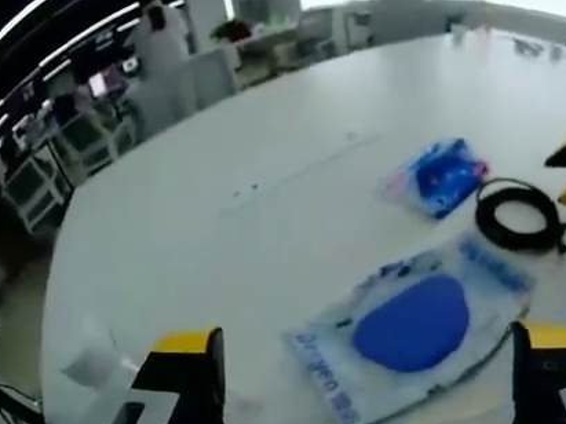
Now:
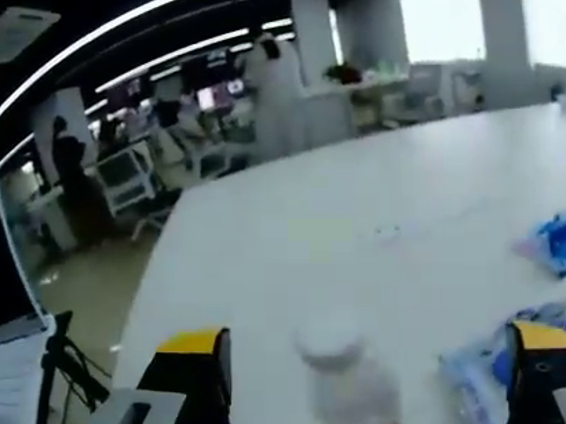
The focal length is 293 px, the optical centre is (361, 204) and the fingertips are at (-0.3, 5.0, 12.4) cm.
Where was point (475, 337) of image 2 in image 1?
[332, 303]
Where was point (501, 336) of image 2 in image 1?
[364, 298]
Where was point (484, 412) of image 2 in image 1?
[345, 398]
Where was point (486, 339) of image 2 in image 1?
[344, 303]
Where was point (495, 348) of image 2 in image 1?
[355, 315]
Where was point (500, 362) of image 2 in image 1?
[364, 334]
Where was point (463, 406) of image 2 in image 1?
[318, 393]
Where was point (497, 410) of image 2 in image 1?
[364, 395]
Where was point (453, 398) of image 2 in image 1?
[307, 383]
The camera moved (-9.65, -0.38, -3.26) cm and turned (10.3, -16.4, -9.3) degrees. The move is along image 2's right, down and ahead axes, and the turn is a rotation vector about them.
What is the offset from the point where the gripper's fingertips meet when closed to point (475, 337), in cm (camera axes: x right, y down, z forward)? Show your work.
In image 1: (332, 303)
Lens distortion: too large to triangulate
Depth ~ 27.7 cm
Right of the camera ~ 12.4 cm
Down from the camera ~ 14.4 cm
From the fingertips = (right, down, depth) - fingertips = (12.4, 14.4, 27.7) - (-0.3, 5.0, 12.4) = (12.7, 9.4, 15.3) cm
Would the fingertips close on that exact spot? no
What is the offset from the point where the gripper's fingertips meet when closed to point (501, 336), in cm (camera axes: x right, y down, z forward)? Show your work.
In image 1: (364, 298)
Lens distortion: too large to triangulate
Depth ~ 26.4 cm
Right of the camera ~ 15.0 cm
Down from the camera ~ 14.1 cm
From the fingertips = (right, down, depth) - fingertips = (15.0, 14.1, 26.4) - (-0.3, 5.0, 12.4) = (15.3, 9.1, 14.0) cm
Would the fingertips close on that exact spot? no
